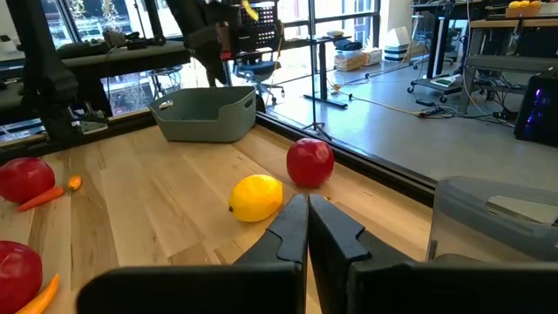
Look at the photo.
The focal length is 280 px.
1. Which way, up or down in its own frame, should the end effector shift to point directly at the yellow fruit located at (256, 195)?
Down.
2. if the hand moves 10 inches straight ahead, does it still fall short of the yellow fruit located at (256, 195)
no
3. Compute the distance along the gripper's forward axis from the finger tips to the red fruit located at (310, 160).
Roughly 24.7 centimeters.
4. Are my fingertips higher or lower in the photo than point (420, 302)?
Higher.
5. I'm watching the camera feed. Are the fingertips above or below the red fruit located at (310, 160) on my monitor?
Below.
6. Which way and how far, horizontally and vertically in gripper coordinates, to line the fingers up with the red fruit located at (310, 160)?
2.3 centimeters to the right, 7.8 centimeters down.
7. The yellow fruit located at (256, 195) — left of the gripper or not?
yes
